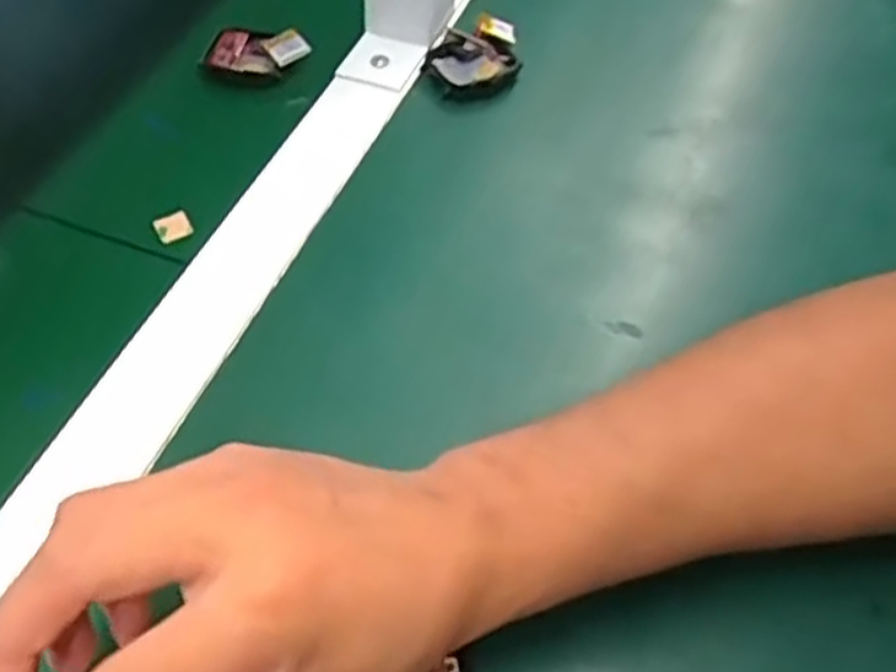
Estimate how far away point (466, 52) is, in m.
0.50
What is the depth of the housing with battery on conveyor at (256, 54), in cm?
52.7
